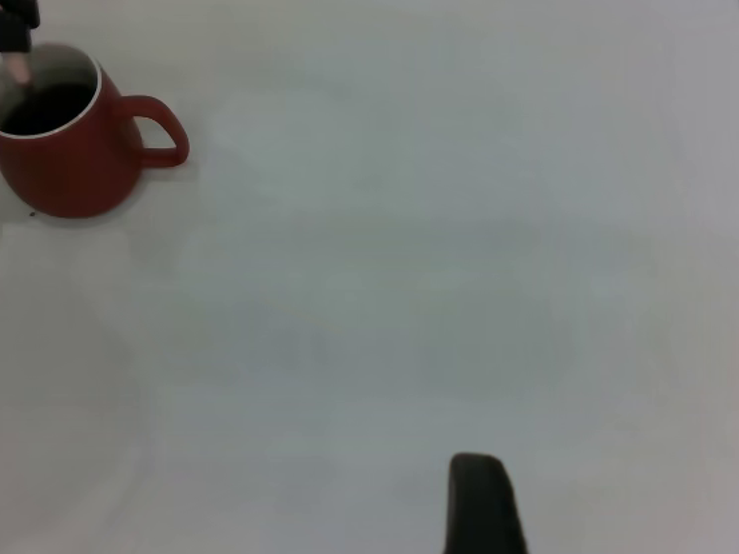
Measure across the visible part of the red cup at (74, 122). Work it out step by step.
True size: about 9.2 cm
Edges: (1, 171), (119, 94)
Size in the image = sqrt((119 - 1)^2 + (171 - 94)^2) = 141 px
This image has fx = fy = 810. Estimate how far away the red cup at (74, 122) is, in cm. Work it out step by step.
Depth = focal length * true size / size in the image = 810 * 9.2 / 141 = 52.9 cm
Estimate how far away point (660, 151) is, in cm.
58.5
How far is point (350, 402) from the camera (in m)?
0.495
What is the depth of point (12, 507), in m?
0.467
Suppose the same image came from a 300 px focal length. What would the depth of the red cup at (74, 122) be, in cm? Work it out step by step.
Depth = focal length * true size / size in the image = 300 * 9.2 / 141 = 19.6 cm
